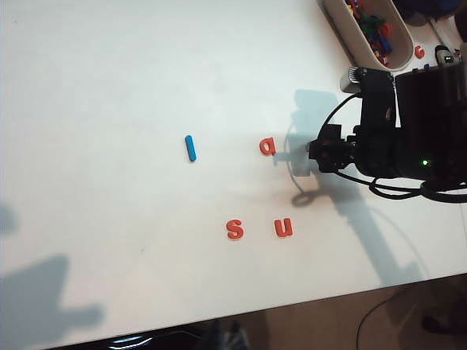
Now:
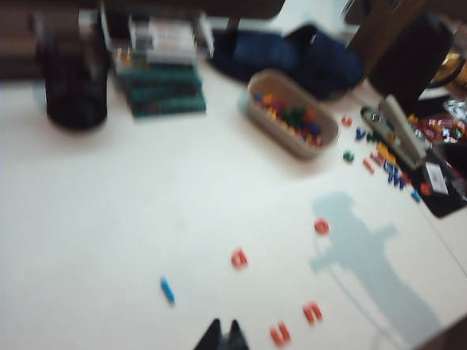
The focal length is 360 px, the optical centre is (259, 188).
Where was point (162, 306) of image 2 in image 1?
[181, 161]
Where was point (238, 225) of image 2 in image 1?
[276, 115]
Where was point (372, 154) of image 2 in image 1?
hidden
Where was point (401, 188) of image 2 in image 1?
hidden
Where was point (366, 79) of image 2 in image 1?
[452, 17]
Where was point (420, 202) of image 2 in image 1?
hidden
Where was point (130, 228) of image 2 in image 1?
[170, 74]
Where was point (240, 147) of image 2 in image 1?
[304, 34]
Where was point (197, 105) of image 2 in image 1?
out of view
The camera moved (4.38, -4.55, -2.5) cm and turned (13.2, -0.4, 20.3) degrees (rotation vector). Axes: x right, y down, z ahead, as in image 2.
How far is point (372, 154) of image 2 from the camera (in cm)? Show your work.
In image 1: hidden, so can't triangulate
Depth by eye ≈ 74.9 cm
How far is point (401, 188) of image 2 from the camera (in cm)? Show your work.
In image 1: hidden, so can't triangulate
Depth by eye ≈ 72.2 cm
